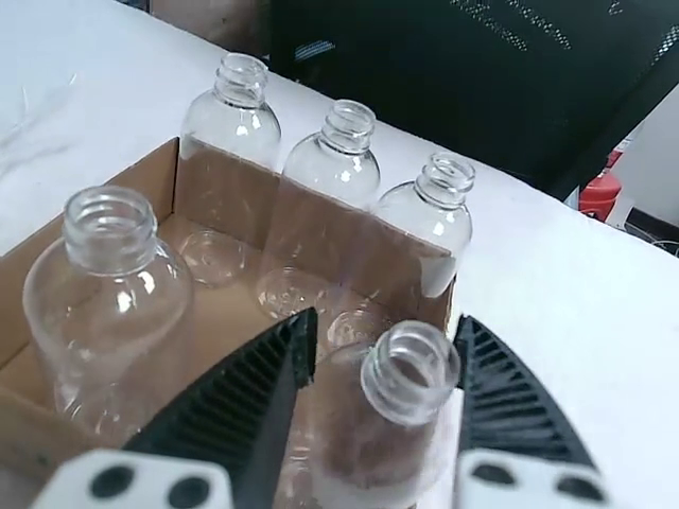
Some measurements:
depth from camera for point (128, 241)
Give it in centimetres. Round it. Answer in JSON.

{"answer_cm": 12}

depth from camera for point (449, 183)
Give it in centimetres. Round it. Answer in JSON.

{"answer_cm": 18}

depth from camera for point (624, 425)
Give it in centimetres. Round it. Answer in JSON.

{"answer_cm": 26}

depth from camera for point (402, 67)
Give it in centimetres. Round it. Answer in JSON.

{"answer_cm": 55}

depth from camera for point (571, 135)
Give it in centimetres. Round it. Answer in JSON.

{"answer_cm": 54}

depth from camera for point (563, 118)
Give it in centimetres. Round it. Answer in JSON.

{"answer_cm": 53}

